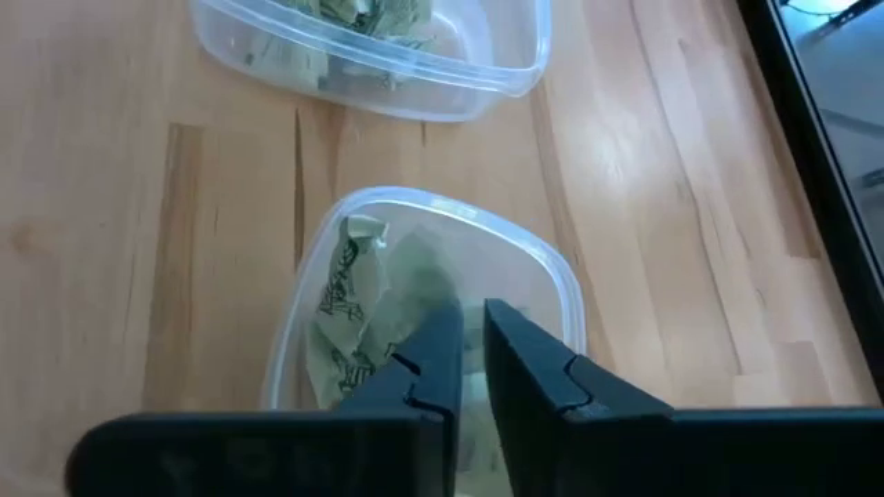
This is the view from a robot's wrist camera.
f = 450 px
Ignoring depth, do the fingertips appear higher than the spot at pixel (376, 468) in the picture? Yes.
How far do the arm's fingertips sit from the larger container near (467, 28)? 17.5 centimetres.
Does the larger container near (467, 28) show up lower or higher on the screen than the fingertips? Higher.
